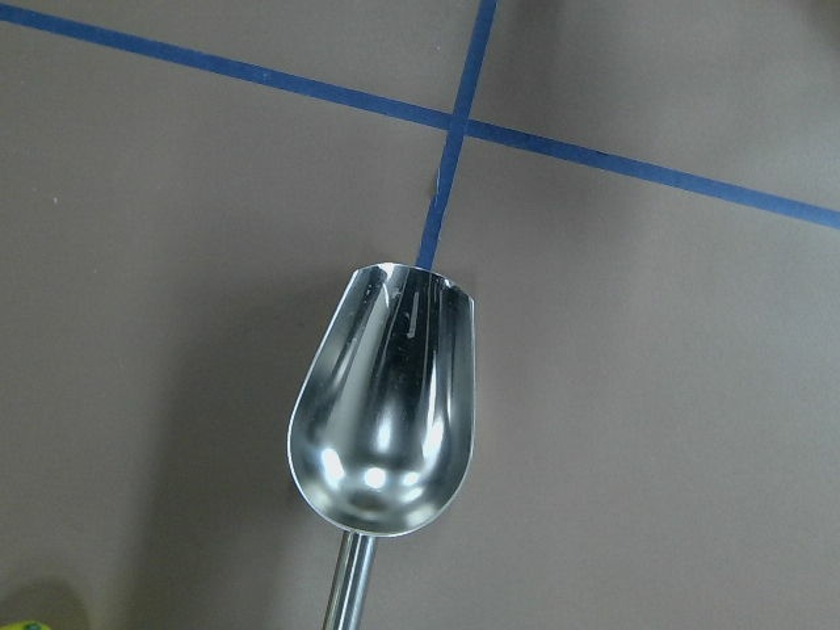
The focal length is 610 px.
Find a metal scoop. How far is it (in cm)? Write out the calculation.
Position in the image: (383, 419)
Endpoints: (287, 444), (471, 449)
Apparent size = √((471 − 287)² + (449 − 444)²) = 184 px
Physical size ≈ 9.9 cm
Depth = focal length × physical size / apparent size = 610 × 9.9 / 184 = 32.8 cm
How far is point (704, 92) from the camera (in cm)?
36.8
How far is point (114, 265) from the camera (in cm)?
35.6
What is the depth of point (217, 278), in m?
0.358
